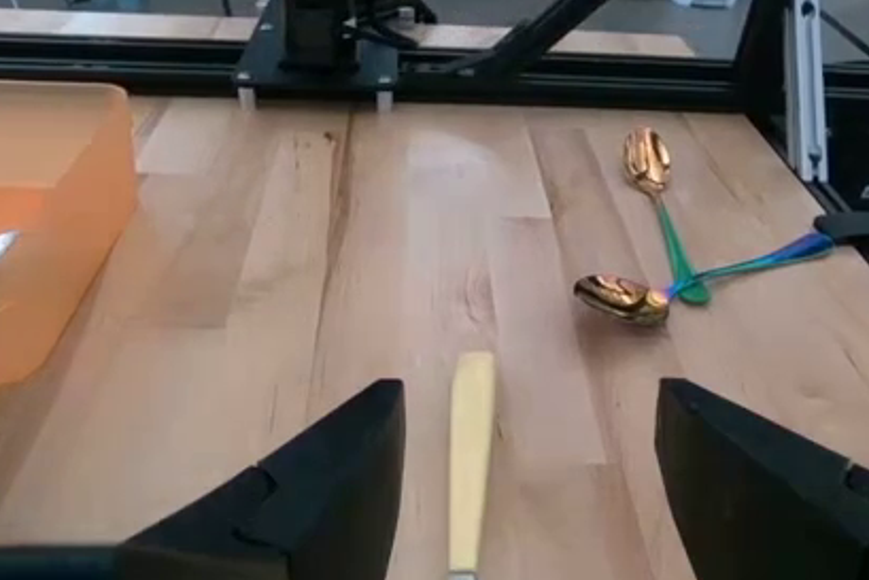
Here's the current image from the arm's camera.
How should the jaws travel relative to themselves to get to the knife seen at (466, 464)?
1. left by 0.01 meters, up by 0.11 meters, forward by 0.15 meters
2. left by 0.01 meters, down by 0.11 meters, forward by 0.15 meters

2. left by 0.01 meters, down by 0.11 meters, forward by 0.15 meters

